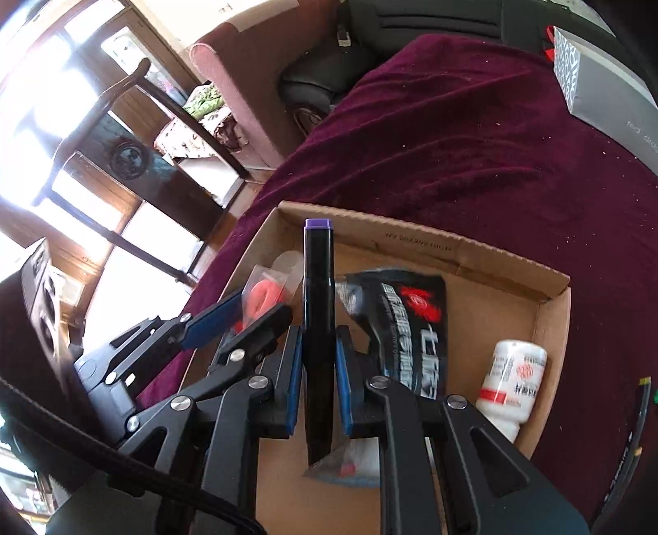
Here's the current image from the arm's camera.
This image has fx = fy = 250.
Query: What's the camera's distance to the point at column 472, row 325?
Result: 5 in.
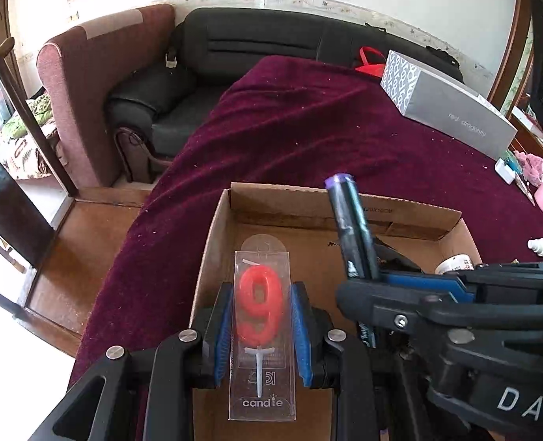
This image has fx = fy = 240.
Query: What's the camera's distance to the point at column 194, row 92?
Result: 43 in.
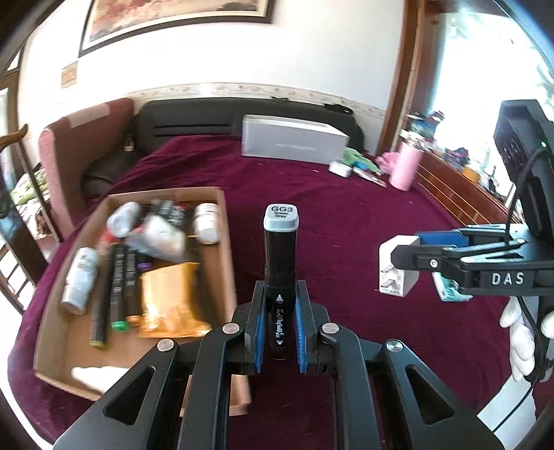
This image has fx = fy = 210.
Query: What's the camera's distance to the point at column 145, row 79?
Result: 46 in.
